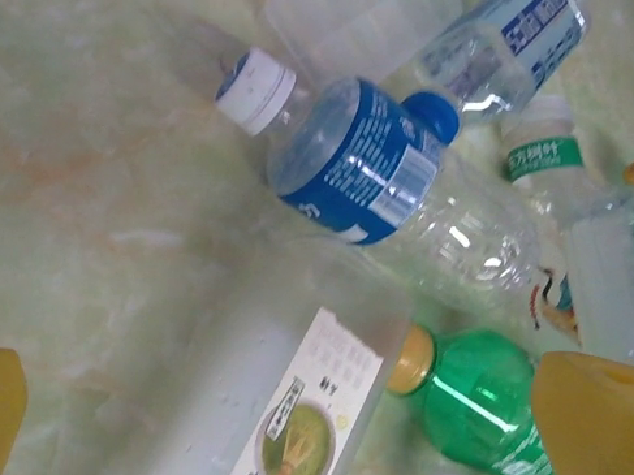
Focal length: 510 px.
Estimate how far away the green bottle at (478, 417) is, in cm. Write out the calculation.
Real span ≈ 5.6 cm
Endpoints: (461, 462), (508, 342)
Span in the image = √((508 − 461)² + (462 − 342)²) = 129 px
Depth = focal length × real span / span in the image = 510 × 5.6 / 129 = 22.1 cm
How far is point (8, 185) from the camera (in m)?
0.19
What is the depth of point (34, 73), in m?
0.20
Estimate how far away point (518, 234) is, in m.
0.23
